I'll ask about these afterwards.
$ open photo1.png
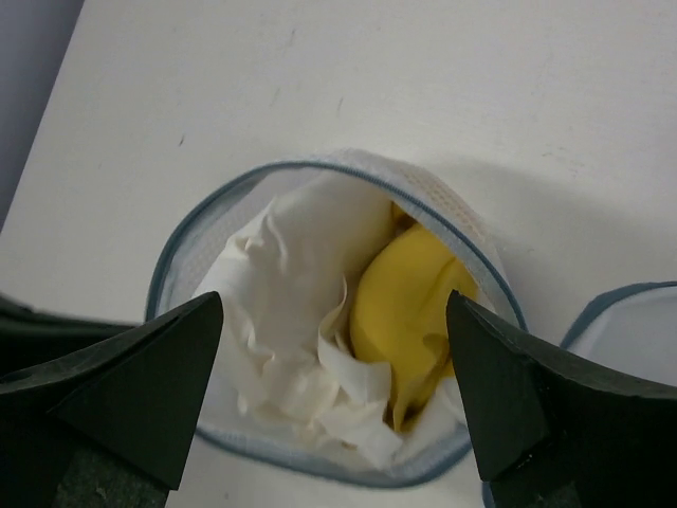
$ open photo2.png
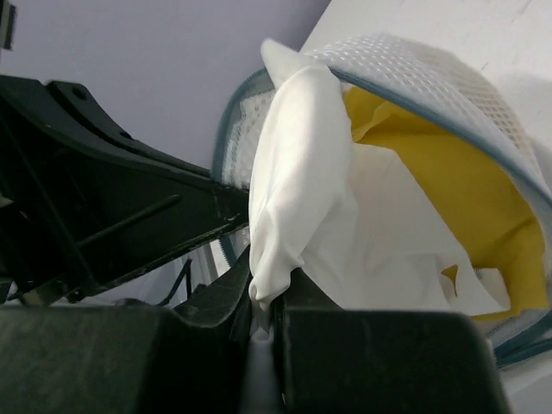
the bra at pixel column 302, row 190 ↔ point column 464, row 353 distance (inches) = 3
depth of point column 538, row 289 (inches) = 7
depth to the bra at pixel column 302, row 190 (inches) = 4
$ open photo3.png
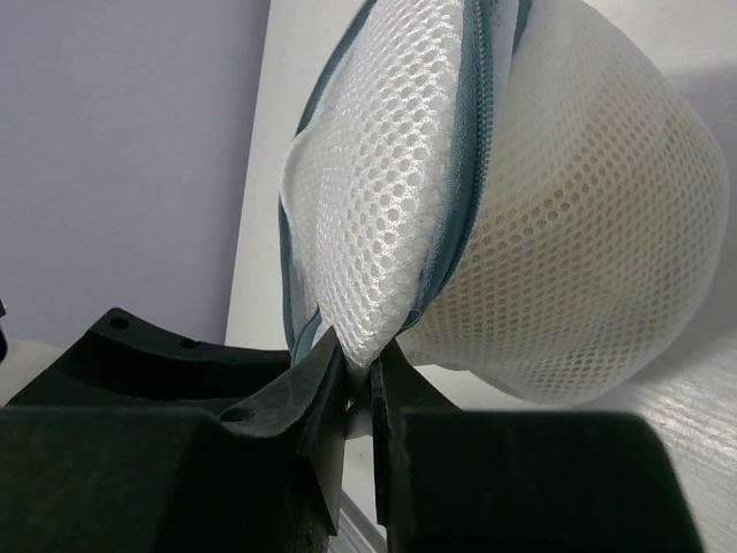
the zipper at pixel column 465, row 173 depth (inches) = 4
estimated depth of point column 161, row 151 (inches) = 26
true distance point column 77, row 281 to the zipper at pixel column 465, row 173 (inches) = 28
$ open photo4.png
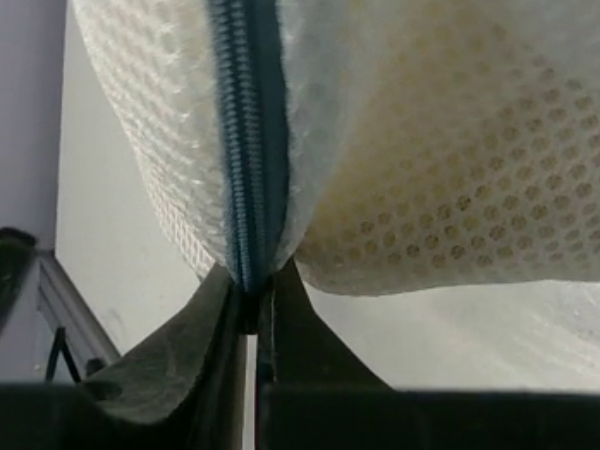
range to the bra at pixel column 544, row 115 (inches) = 5
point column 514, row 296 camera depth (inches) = 9
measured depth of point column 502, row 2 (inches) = 4
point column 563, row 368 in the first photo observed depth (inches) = 3
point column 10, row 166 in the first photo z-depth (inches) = 20
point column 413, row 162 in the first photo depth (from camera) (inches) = 12
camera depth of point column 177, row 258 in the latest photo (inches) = 18
